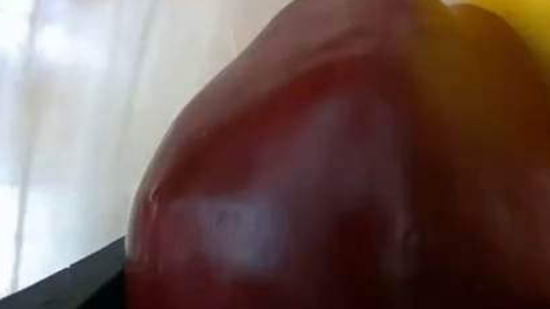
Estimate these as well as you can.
1. Vertical offset of the dark red apple at (357, 191) w.r.t. gripper axis, end-effector frame.
The up/down move of the end effector in its own frame that lines it up with the dark red apple at (357, 191) is 3.2 centimetres up.
